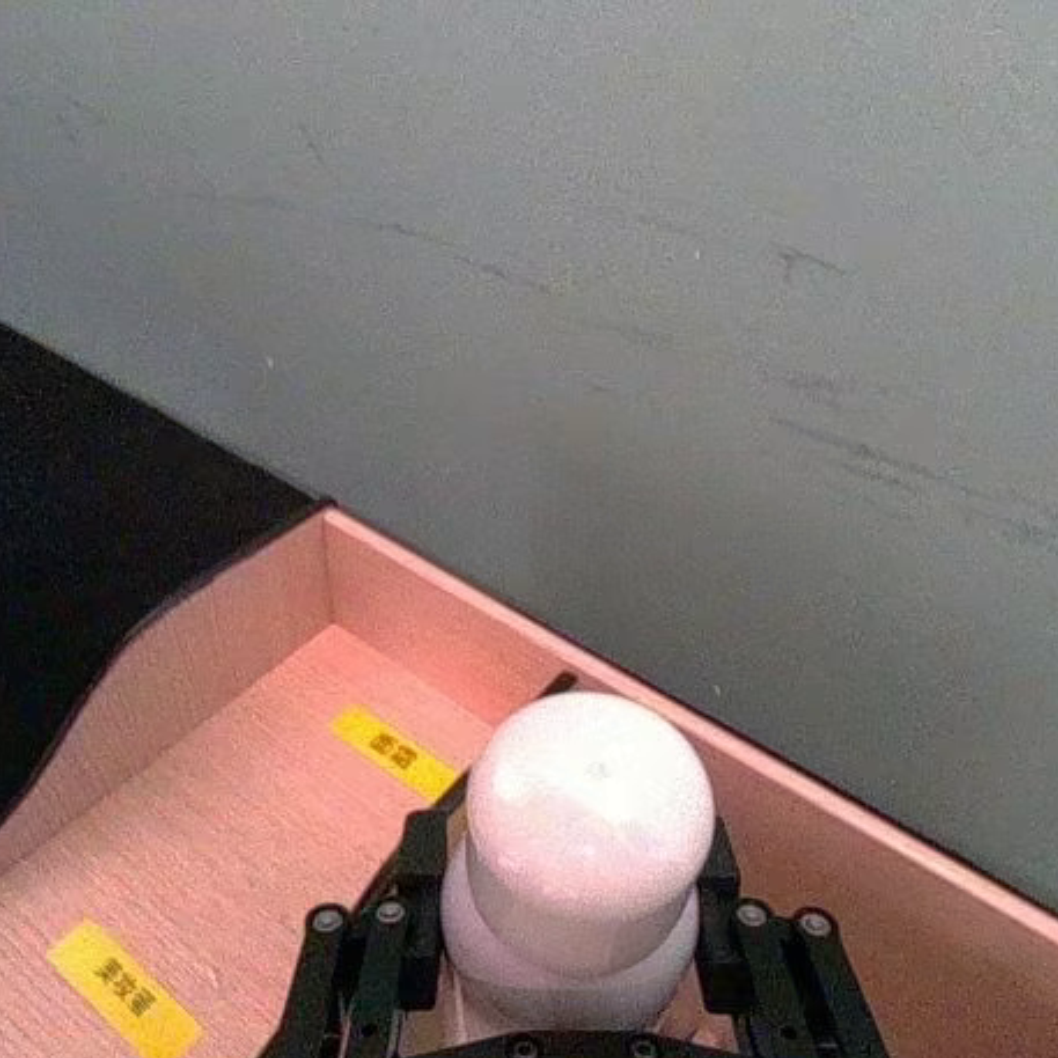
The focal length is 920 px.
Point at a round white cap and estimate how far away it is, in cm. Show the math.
Location: (586, 797)
Edge pixels: (526, 956), (636, 704)
Size in the image = sqrt((636 - 526)^2 + (956 - 704)^2) = 275 px
Actual size ≈ 3.7 cm
Distance = focal length * actual size / size in the image = 920 * 3.7 / 275 = 12.4 cm
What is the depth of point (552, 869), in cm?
11.4
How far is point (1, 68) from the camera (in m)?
0.509
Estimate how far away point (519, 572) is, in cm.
46.8
